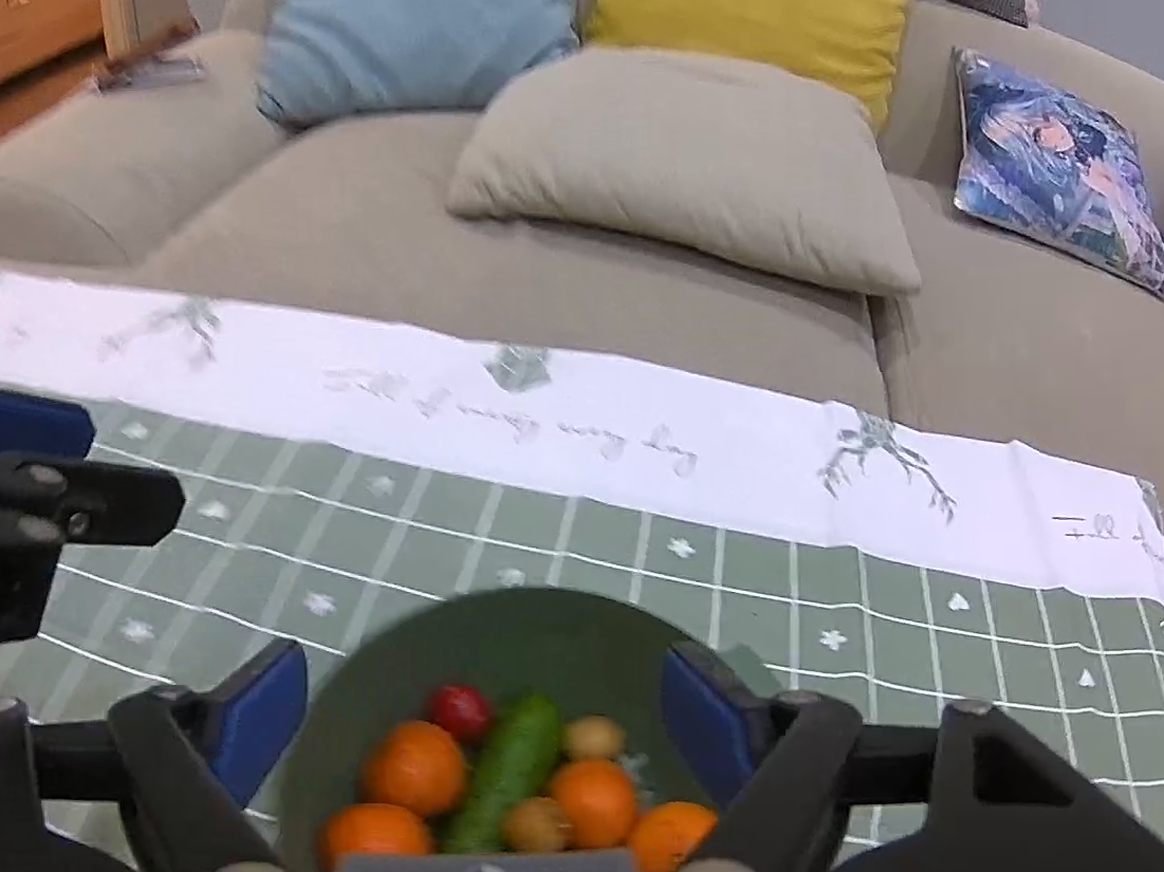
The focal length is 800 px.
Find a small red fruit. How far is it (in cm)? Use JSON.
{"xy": [459, 711], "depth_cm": 34.5}
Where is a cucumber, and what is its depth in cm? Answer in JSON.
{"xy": [518, 759], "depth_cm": 33.1}
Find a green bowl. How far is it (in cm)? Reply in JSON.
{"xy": [577, 649], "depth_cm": 35.3}
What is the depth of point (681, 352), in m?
0.618
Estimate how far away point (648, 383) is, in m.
0.584
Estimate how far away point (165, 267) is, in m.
0.719
